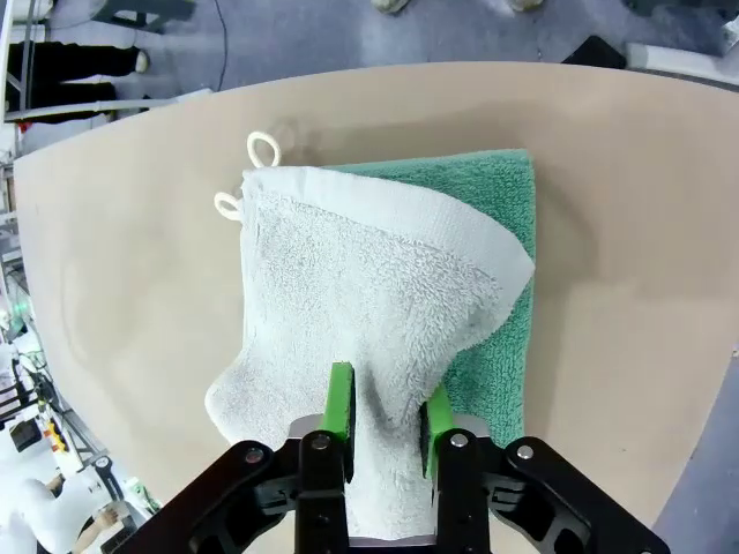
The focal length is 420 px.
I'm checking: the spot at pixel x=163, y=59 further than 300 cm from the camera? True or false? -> False.
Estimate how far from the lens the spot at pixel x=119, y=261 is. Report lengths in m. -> Roughly 0.419 m.
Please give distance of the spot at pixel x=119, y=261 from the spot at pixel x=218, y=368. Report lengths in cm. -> Roughly 19.5 cm.
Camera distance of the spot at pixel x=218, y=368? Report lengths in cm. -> Roughly 35.4 cm.
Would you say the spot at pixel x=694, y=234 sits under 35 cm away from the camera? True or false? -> True.
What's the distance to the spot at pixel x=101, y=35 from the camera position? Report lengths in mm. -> Roughly 1952 mm.
